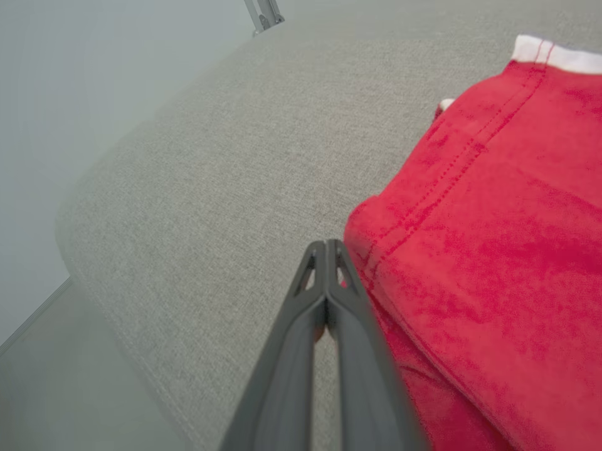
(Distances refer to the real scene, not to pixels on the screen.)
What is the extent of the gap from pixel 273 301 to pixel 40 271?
0.64 meters

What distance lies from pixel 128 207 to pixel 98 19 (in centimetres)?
50.0

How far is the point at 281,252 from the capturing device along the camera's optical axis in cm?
19.1

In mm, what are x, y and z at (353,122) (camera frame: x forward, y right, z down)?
(238, 41, -80)

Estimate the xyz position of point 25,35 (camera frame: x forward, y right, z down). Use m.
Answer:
(0.493, -0.447, -0.309)

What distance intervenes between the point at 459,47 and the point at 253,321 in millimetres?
276

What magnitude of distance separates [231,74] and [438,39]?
259mm

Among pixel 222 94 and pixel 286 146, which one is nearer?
pixel 286 146

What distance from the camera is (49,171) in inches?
22.44

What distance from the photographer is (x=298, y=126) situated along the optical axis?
26.3 centimetres

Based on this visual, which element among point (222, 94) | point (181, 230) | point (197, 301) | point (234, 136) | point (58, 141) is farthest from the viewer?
point (58, 141)

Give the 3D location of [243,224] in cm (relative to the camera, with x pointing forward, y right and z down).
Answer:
(21.9, -4.0, -0.1)

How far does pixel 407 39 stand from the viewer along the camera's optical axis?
0.30 metres

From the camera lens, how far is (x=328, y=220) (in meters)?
0.19

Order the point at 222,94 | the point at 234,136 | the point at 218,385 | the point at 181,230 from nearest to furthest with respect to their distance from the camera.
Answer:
the point at 218,385
the point at 181,230
the point at 234,136
the point at 222,94

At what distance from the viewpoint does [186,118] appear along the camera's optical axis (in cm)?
36.9

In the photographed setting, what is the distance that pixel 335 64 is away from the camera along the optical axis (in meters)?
0.31

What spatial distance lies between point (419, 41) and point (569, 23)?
0.12m

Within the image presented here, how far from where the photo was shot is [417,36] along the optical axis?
29.8 cm

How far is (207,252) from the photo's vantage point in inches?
8.70

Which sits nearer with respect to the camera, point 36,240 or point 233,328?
point 233,328

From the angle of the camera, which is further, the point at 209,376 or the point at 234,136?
the point at 234,136

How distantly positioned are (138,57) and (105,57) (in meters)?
0.07
